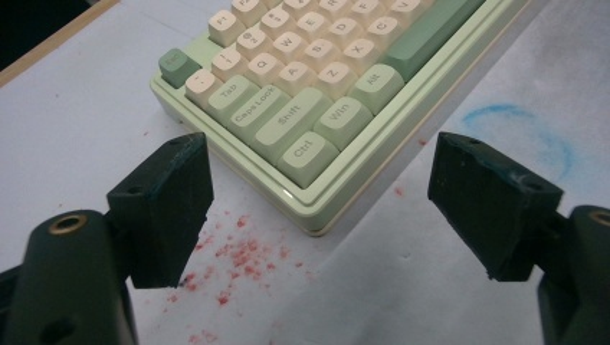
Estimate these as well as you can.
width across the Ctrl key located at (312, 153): 2.2 cm
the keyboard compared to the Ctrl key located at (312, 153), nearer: The Ctrl key
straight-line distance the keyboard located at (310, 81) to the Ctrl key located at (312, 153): 4.6 cm
